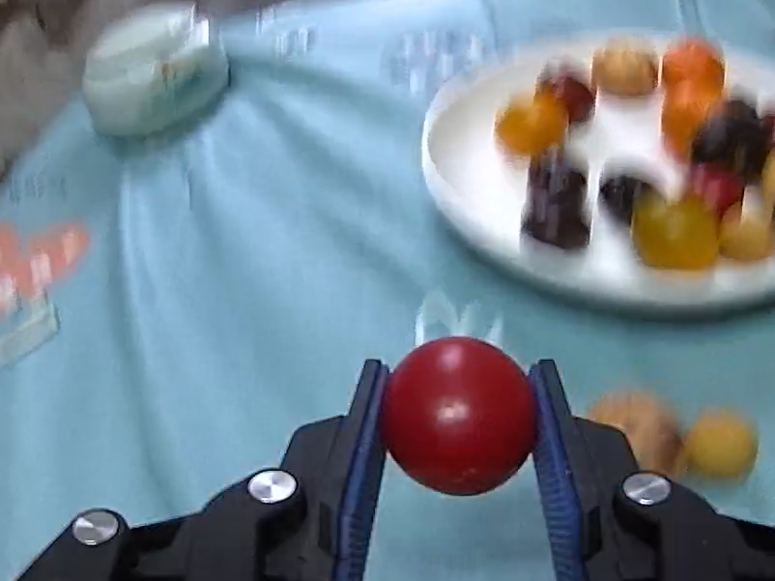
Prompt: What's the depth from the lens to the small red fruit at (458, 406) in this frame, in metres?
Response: 0.099

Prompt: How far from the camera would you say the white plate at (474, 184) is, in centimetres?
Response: 32.6

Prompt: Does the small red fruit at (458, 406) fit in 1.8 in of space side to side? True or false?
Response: True.

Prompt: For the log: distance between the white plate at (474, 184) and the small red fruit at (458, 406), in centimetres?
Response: 23.3

